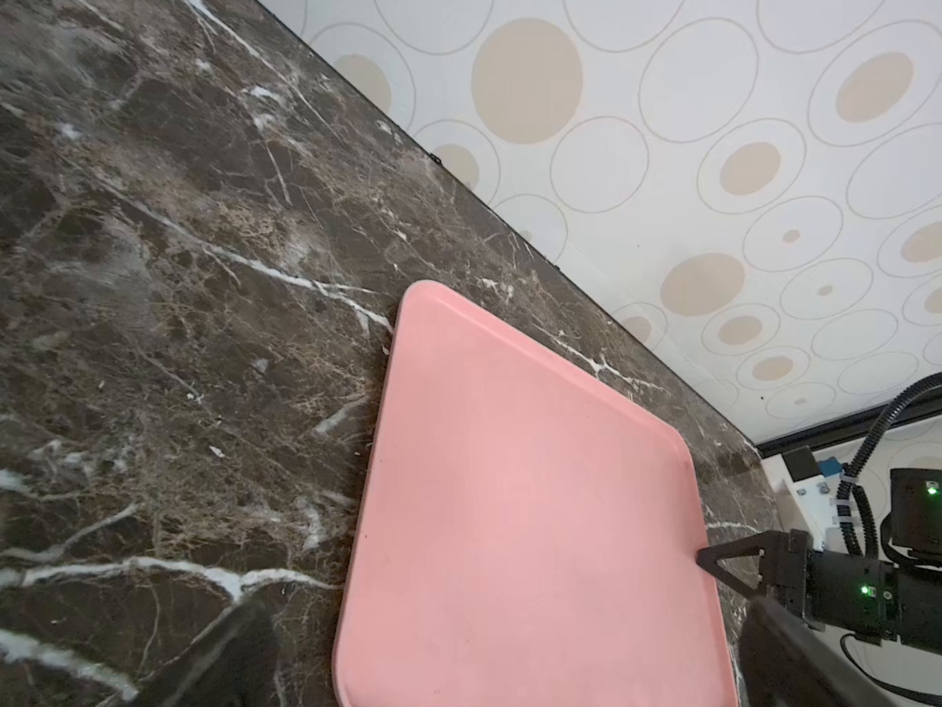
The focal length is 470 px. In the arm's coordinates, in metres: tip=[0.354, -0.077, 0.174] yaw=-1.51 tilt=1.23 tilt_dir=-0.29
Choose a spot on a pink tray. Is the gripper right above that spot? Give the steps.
Pink tray: at (529, 510)
Spot straight below the gripper: (217, 680)
Error right in the image ≈ 0.183 m
Error up in the image ≈ 0.106 m
Image right, in the arm's axes = (cos(yaw), sin(yaw)) = (cos(-1.51), sin(-1.51)) = (0.061, -0.998)
Image up, in the arm's axes = (-sin(yaw), cos(yaw)) = (0.998, 0.061)
Move = error right * image right + error up * image up = 0.183 * (0.061, -0.998) + 0.106 * (0.998, 0.061) = (0.117, -0.176) m
Goal = tip + move = (0.354, -0.077) + (0.117, -0.176) = (0.471, -0.253) m
Distance to move = sqrt(0.117^2 + (-0.176)^2) = 0.211 m
Lined up (within 0.02 m)? 0.211 >= 0.02, so no
